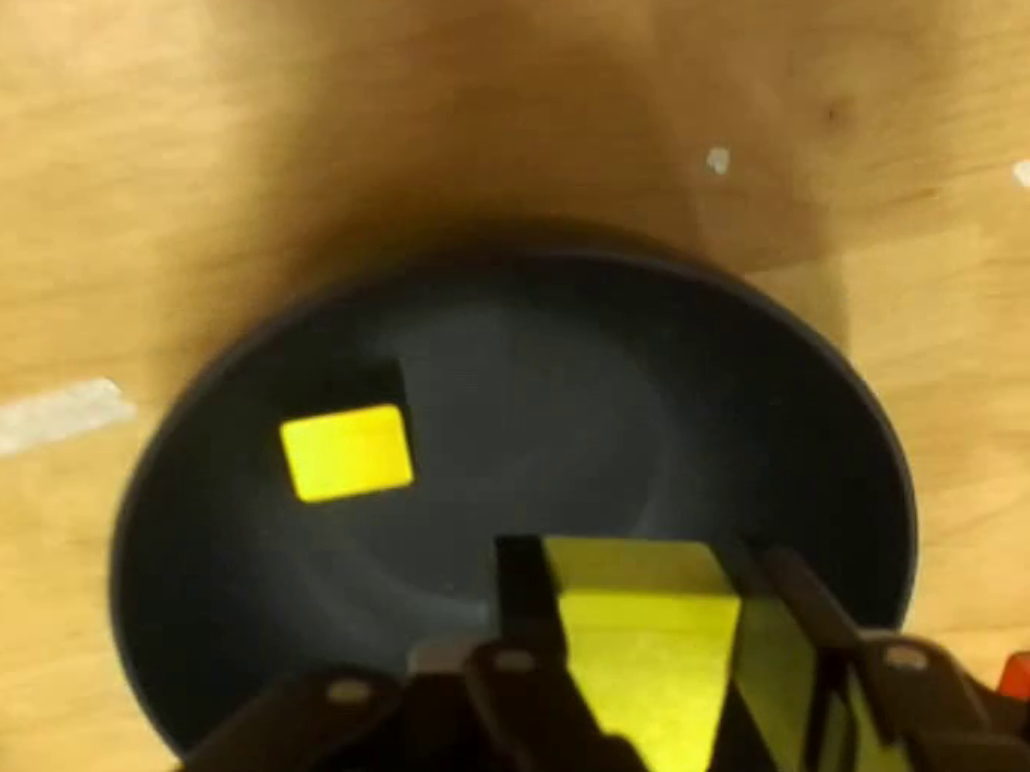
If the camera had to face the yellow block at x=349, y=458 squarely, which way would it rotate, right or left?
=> left
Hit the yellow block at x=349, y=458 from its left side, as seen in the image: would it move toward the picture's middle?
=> yes
